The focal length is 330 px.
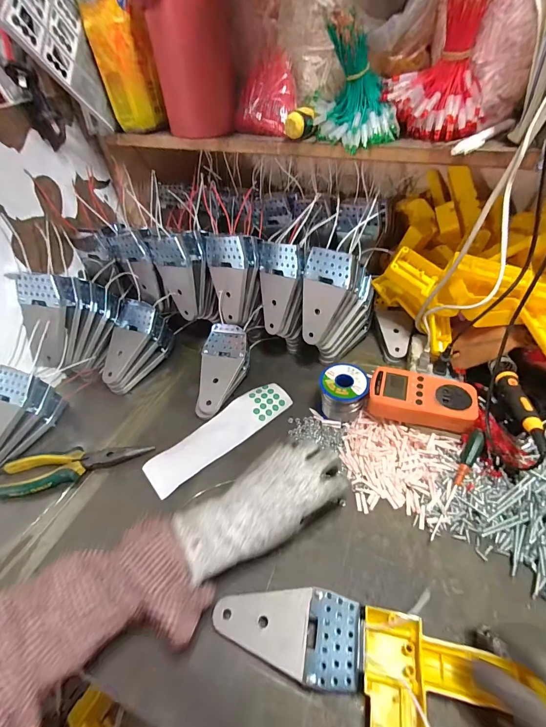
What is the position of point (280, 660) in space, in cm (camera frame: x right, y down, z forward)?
(0.7, 26.2, 29.4)

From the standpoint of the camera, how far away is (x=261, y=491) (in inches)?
12.79

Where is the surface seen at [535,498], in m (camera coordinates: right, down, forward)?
(0.294, 0.152, 0.374)

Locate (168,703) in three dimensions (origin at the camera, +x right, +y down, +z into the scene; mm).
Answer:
(-88, 288, 283)

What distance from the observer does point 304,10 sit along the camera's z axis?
39.1 centimetres

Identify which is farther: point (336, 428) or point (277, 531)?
point (336, 428)

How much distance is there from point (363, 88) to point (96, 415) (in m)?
0.578

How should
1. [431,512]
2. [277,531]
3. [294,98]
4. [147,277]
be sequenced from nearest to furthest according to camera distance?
[277,531] → [431,512] → [294,98] → [147,277]

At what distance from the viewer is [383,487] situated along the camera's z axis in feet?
1.341

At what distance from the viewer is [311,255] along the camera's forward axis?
1.553 ft

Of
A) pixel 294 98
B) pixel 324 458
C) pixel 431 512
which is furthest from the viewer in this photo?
pixel 294 98

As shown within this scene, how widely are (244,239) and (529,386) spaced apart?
44.4cm

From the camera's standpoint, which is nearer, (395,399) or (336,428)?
(395,399)

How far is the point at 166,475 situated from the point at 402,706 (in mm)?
323

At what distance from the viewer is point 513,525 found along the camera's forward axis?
366 millimetres

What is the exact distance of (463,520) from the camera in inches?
14.87

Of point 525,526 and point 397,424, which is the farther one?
point 397,424

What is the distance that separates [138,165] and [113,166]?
0.049 meters

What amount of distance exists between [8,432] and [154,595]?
334 millimetres

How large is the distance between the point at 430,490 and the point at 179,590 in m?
0.293

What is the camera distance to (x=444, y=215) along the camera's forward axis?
0.502 meters

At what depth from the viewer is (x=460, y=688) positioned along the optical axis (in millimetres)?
271

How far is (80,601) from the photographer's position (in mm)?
257
